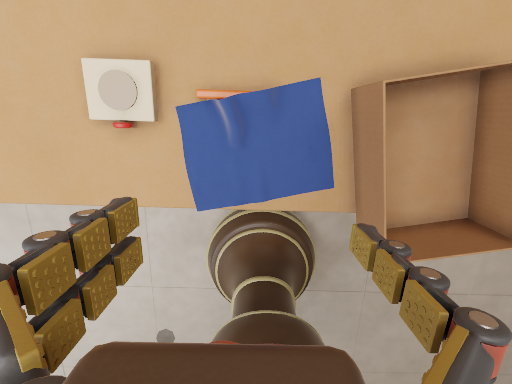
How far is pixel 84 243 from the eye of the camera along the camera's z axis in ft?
0.37

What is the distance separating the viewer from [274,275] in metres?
0.99

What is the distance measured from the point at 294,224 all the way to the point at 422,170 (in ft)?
2.40

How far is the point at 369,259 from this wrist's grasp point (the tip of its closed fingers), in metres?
0.07

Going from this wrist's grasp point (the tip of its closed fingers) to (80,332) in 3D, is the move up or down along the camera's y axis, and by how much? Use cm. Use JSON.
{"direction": "down", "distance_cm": 3.3}

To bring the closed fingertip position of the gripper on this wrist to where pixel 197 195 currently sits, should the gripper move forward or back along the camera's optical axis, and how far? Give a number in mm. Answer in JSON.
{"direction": "forward", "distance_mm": 379}

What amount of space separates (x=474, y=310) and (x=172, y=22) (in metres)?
0.55

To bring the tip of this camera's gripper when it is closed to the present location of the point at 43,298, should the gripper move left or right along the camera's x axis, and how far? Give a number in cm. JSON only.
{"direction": "left", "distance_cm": 6.8}

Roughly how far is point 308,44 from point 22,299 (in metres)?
0.51

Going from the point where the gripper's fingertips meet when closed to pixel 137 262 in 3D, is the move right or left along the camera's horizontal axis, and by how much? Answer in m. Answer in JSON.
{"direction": "left", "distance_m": 0.067}

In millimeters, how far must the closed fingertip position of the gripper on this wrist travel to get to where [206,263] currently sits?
1202

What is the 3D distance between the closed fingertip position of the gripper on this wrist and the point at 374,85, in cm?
34.7

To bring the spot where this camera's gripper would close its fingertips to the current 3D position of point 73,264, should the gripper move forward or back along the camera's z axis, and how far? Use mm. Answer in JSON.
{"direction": "back", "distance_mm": 61}

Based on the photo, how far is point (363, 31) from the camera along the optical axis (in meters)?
0.46

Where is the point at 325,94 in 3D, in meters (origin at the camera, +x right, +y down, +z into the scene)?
(0.131, -0.183, 0.494)

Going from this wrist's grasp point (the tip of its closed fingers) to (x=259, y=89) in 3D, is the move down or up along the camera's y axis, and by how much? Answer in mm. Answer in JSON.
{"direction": "up", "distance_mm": 218}

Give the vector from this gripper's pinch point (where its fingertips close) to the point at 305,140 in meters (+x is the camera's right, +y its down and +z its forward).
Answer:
(0.104, -0.127, 0.350)

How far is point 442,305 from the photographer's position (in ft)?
0.32

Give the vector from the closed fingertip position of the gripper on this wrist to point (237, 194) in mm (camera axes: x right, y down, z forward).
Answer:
(-32, -21, 378)

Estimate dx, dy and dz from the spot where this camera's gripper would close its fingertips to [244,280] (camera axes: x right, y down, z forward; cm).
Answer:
(-3.7, 30.6, 81.8)
